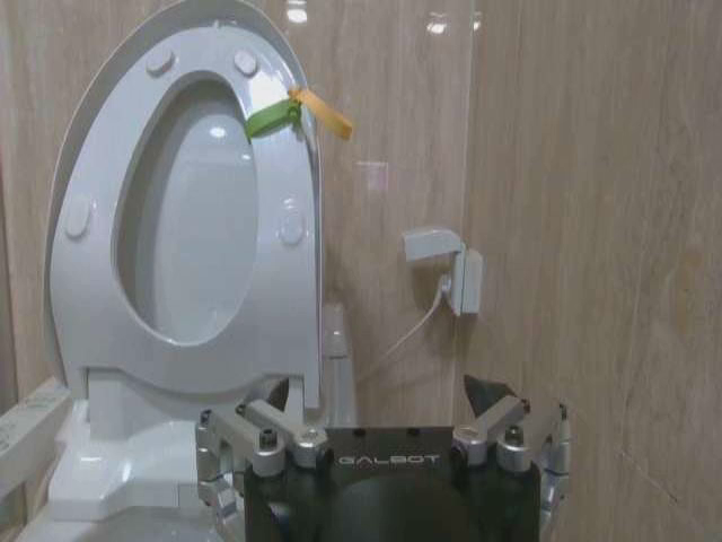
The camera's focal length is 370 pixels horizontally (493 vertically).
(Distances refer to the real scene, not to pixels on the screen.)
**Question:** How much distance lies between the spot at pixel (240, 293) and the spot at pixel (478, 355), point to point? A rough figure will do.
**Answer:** I get 18 inches.

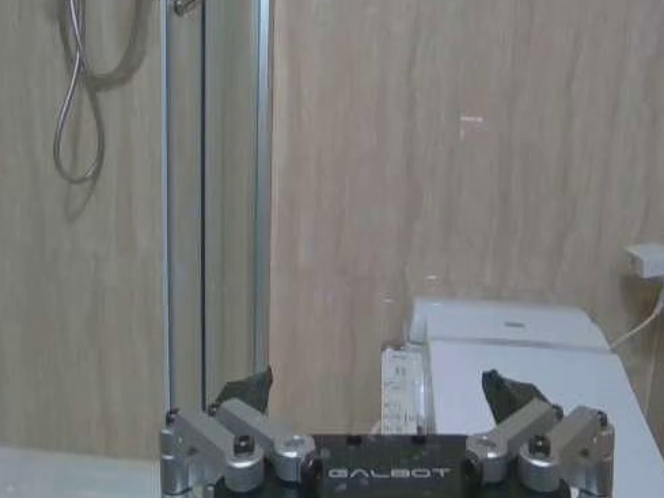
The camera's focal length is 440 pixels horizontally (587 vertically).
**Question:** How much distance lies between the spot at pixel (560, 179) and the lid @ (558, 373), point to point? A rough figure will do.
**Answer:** I get 18 inches.

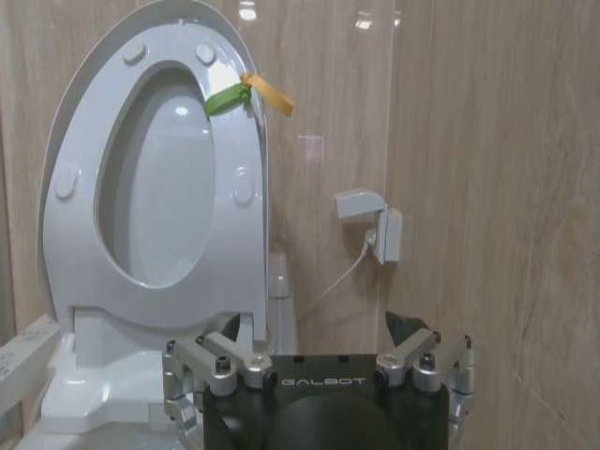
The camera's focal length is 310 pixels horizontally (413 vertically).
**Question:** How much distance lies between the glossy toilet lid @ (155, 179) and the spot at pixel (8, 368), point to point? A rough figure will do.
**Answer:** I get 13 inches.

